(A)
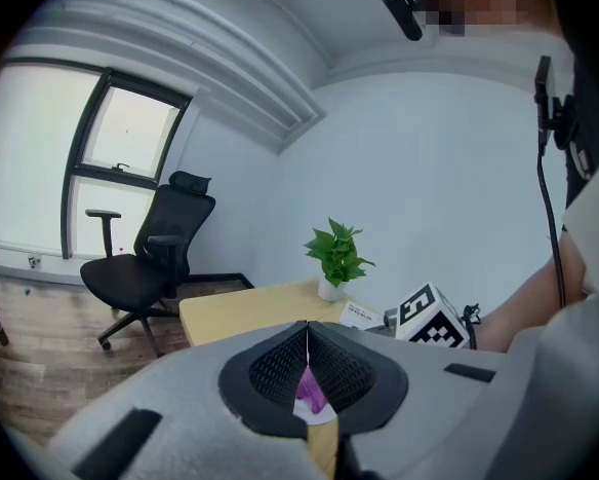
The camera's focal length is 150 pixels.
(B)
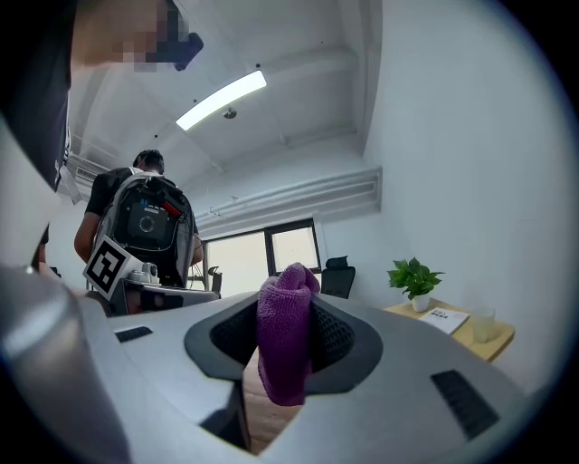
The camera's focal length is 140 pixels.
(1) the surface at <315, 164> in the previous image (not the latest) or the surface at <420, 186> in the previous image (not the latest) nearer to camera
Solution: surface at <420, 186> in the previous image (not the latest)
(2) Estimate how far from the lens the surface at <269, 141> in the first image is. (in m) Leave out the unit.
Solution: 1.553
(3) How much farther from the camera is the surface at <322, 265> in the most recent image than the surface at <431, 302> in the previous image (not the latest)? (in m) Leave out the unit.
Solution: 1.802
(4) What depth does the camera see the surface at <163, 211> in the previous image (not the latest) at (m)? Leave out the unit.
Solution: 0.932
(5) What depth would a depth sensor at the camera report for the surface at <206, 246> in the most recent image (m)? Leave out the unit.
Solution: 2.948
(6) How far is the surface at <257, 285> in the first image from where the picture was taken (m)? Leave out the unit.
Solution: 1.694
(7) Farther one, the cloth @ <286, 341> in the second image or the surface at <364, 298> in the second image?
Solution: surface at <364, 298> in the second image
